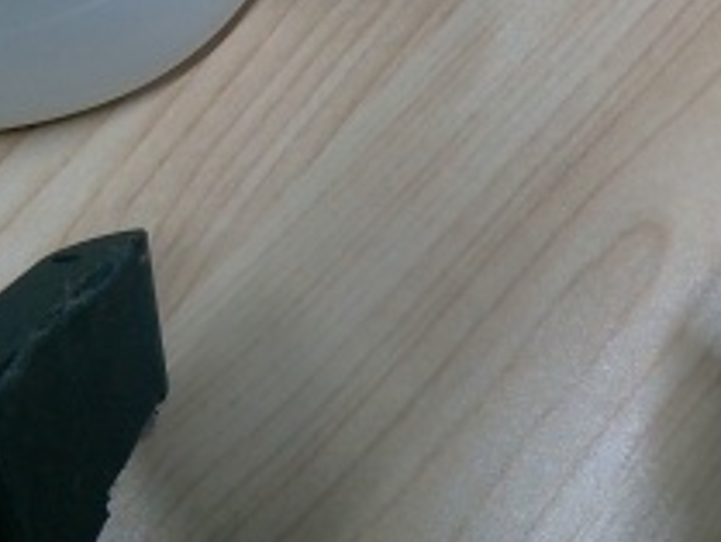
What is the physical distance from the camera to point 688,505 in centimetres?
9.3

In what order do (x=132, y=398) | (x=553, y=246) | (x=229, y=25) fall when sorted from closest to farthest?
(x=132, y=398)
(x=553, y=246)
(x=229, y=25)

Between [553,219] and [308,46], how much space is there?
5.1 cm

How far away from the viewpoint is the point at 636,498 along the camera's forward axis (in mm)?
93

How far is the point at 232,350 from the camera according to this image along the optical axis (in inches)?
4.15

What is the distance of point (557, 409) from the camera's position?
99 mm

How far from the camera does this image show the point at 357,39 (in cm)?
12.8

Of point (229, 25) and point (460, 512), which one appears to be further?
point (229, 25)

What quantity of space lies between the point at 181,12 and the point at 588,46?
0.066 metres

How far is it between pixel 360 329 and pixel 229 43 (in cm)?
5.7

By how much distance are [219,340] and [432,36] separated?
0.207 ft

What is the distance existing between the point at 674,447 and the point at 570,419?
14 mm

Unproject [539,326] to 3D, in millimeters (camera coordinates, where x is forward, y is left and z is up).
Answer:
(104, -26, -8)

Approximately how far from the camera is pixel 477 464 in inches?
3.80

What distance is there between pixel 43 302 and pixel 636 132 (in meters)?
0.090

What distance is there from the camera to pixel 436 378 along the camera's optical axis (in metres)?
0.102

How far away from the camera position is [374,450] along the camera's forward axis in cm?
9.8

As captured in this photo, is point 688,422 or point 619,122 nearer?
point 688,422

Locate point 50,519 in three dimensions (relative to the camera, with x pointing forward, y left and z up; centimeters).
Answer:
(7.0, 2.8, -2.3)

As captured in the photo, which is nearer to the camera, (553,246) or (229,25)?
(553,246)

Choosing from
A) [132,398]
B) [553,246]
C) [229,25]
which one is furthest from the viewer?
[229,25]

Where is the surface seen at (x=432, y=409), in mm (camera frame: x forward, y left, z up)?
(100, -10, -19)

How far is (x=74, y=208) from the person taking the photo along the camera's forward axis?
11.7 centimetres
